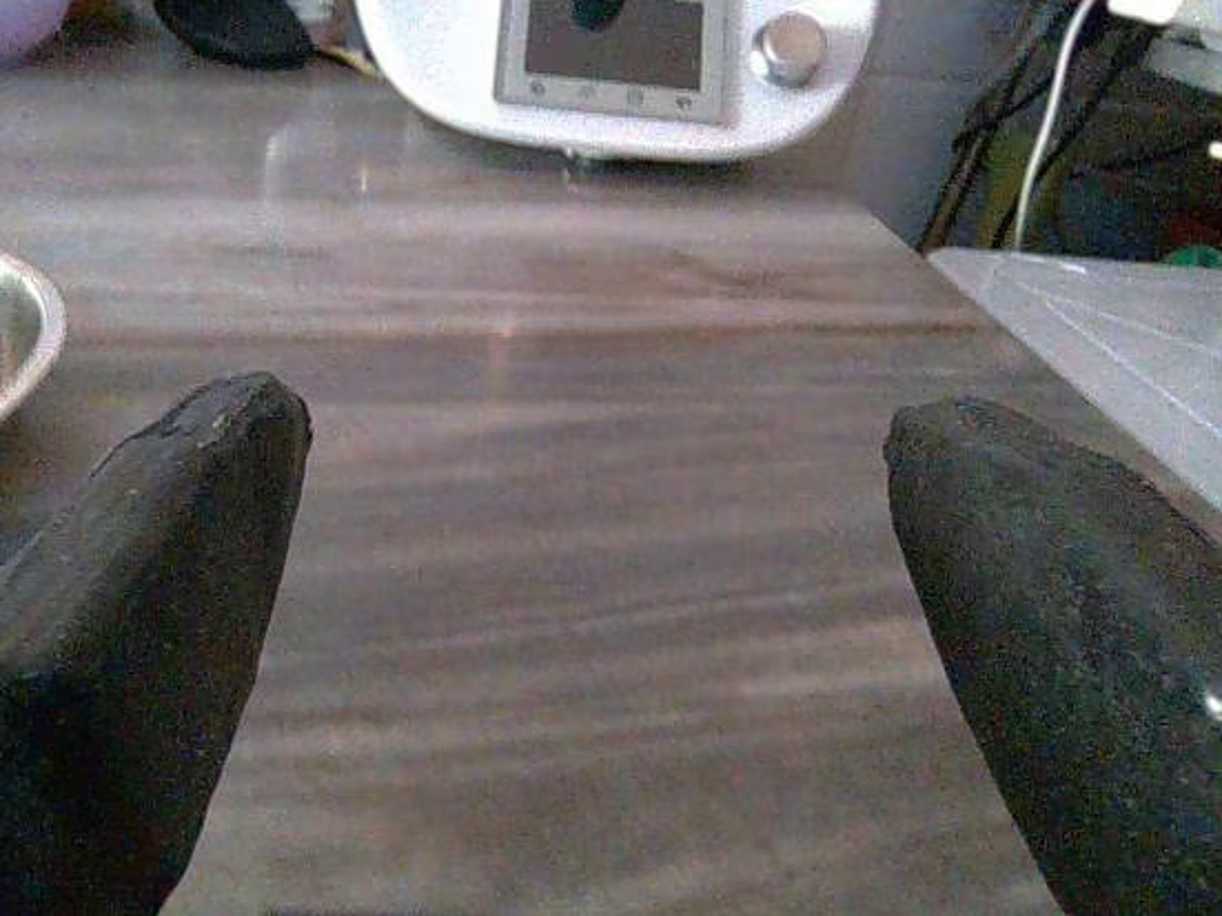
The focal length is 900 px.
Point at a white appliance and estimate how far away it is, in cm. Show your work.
Position in the image: (688, 32)
Opposite edges: (358, 7), (877, 7)
Span in pixels = 877 - 358 = 519 px
Actual span ≈ 27.0 cm
Distance from the camera = focal length × actual span / span in pixels = 900 × 27.0 / 519 = 46.8 cm
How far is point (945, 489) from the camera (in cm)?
8.8
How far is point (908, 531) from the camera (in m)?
0.098
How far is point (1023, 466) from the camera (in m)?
0.079
